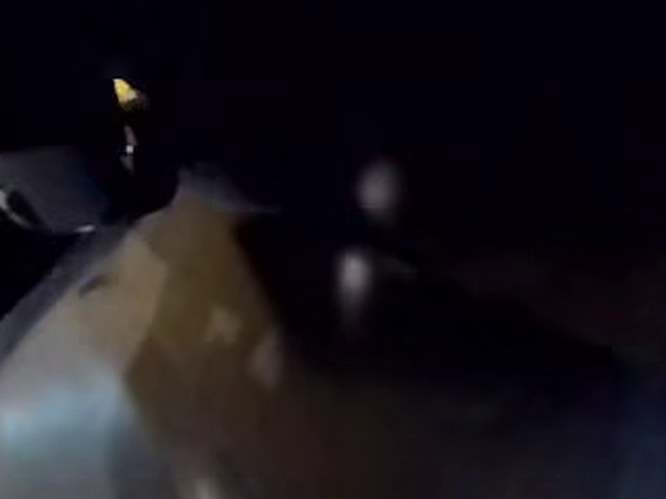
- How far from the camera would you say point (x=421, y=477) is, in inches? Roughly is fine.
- roughly 3 inches
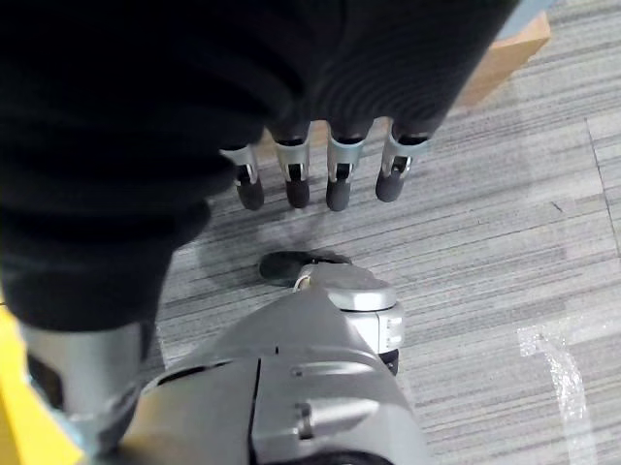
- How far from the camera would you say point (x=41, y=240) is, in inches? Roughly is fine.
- roughly 3 inches
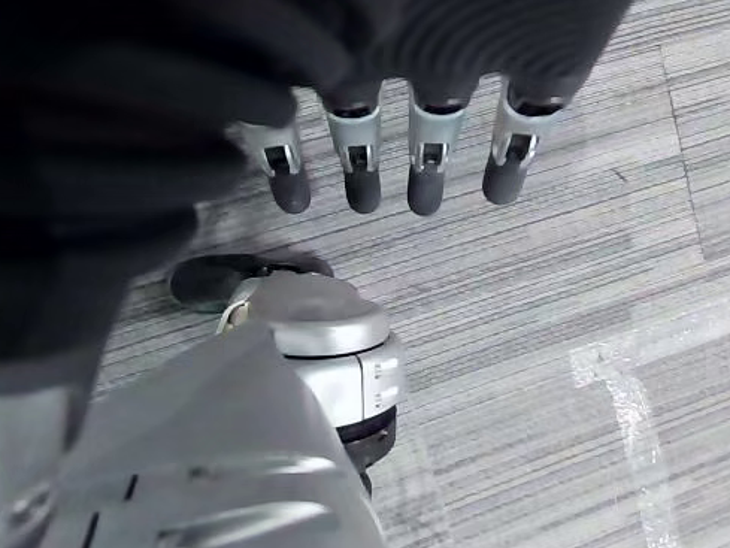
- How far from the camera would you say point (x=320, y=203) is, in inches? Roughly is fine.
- roughly 23 inches
